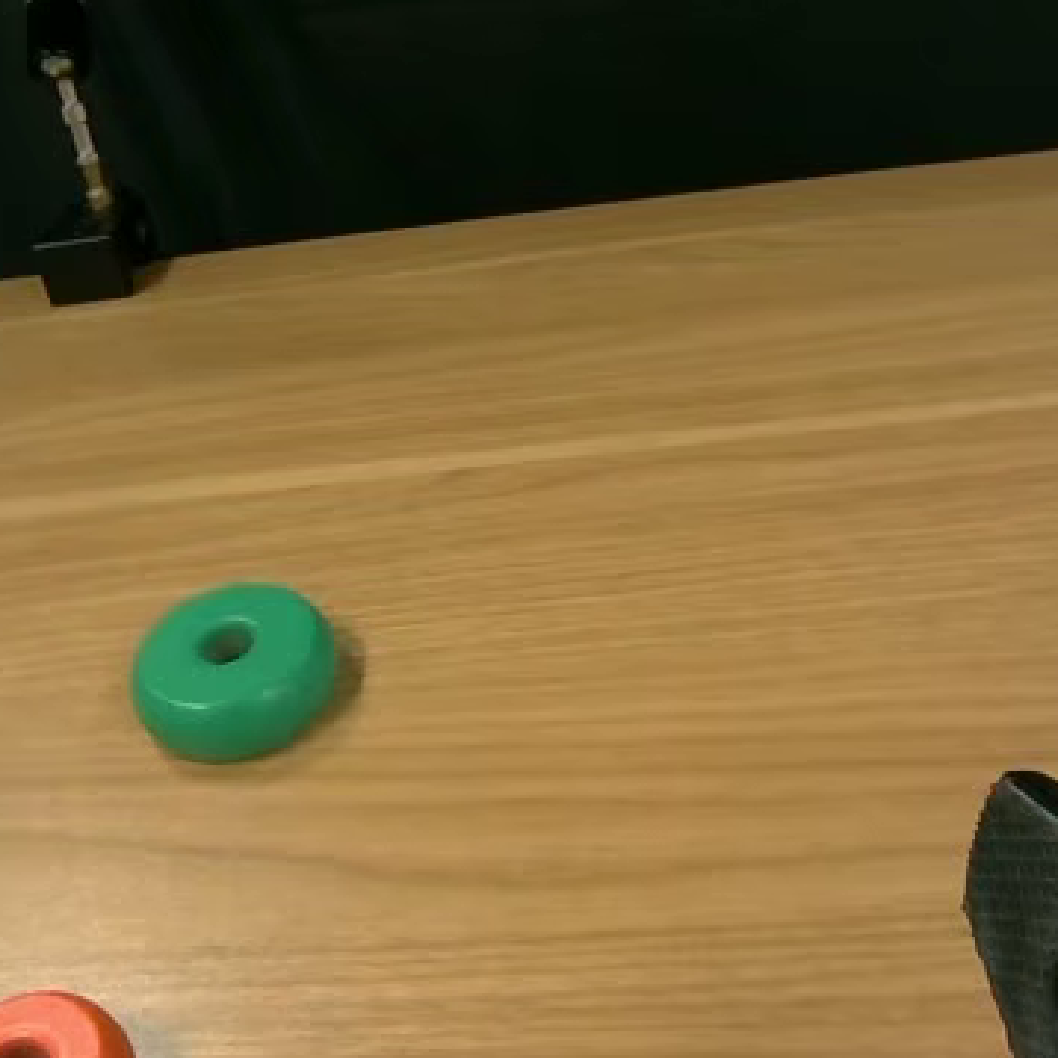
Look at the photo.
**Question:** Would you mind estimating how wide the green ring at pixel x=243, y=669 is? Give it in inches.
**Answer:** 2.2 inches, roughly.

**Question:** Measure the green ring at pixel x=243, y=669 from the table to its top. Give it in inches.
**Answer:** It's 0.8 inches tall.

